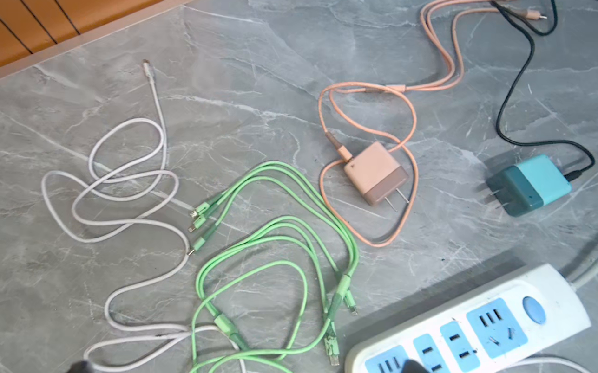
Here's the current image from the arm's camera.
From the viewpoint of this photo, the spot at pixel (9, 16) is 35 cm away.
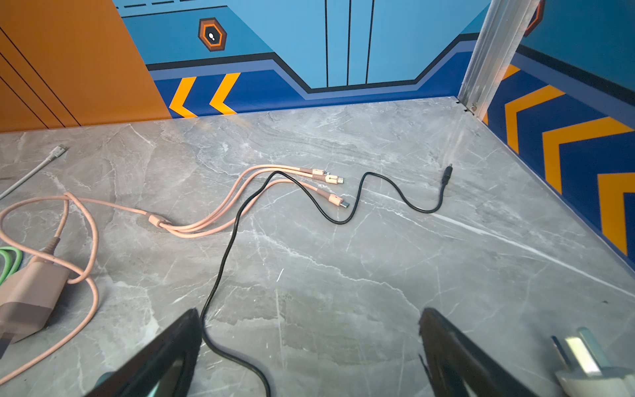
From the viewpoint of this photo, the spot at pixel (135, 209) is 26 cm away.
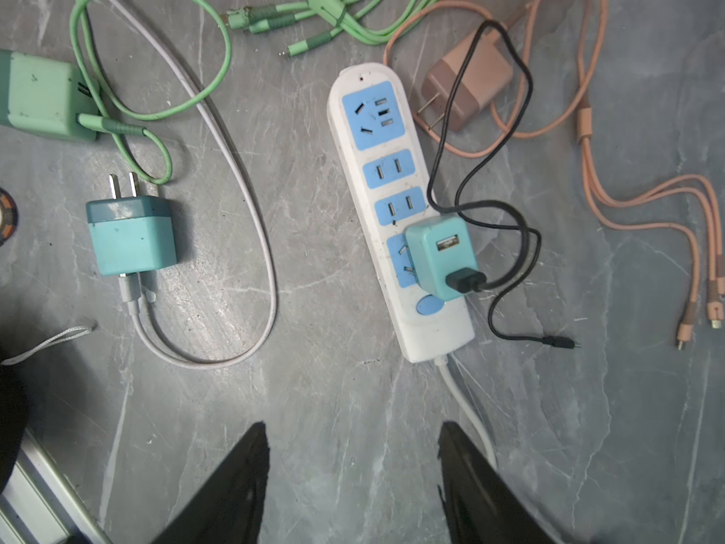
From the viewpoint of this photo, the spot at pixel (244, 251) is 22 cm away.
